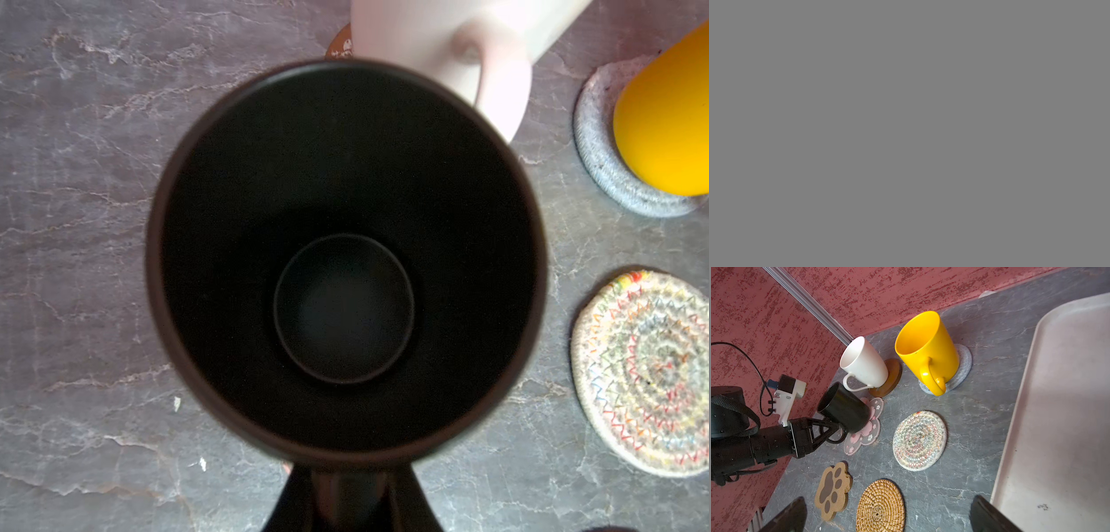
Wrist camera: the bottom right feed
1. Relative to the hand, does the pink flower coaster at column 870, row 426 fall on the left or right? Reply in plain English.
Relative to my fingers, the pink flower coaster at column 870, row 426 is on my left.
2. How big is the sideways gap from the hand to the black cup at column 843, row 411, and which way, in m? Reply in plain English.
To be in line with the black cup at column 843, row 411, the fingertips should slide 0.088 meters to the left.
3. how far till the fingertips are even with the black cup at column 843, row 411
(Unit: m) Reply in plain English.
Ignoring sideways offset, the black cup at column 843, row 411 is ahead of the fingertips along the tool axis by 0.266 meters.
